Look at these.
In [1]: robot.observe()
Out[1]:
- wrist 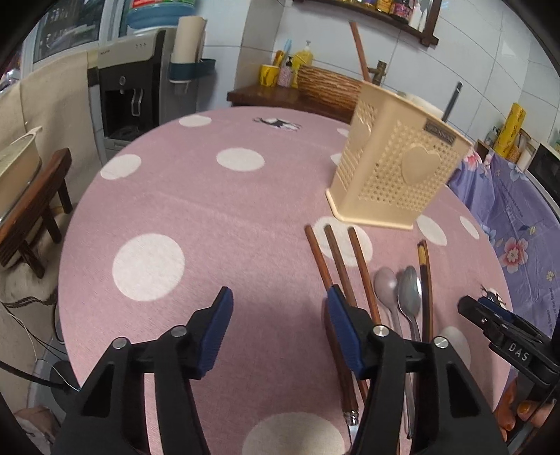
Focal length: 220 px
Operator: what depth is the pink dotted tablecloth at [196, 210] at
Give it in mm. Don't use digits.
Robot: Two hundred twelve millimetres
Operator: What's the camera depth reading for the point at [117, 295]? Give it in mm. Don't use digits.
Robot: One hundred thirty-three millimetres
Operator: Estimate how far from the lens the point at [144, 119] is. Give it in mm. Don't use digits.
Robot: Five hundred forty-three millimetres
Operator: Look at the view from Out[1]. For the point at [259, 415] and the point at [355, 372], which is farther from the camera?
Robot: The point at [259, 415]
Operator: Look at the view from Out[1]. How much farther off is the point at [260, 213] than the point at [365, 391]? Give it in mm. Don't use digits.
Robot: One hundred seven millimetres
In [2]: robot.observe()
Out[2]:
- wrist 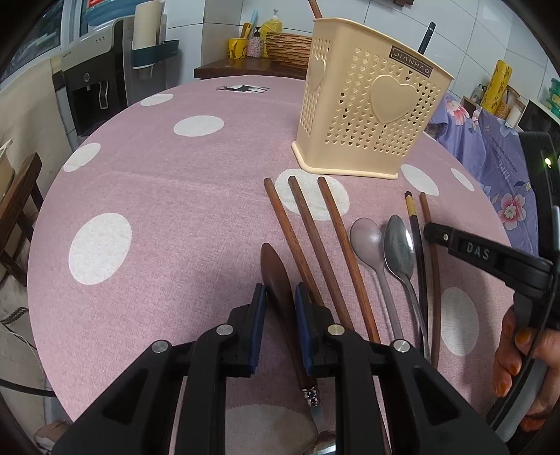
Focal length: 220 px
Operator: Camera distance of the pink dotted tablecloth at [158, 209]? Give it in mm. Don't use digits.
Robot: One hundred fifty-six millimetres
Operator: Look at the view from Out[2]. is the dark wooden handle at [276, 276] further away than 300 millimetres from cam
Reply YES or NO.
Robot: NO
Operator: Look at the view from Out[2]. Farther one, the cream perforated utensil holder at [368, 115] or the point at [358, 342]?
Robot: The cream perforated utensil holder at [368, 115]
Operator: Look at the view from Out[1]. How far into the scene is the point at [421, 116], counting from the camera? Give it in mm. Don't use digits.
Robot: One hundred forty-three millimetres
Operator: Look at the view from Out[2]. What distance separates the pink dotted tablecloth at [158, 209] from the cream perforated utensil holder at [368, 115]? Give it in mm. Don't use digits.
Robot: Two hundred two millimetres
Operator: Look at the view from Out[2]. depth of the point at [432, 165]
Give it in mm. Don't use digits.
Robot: Three hundred two millimetres
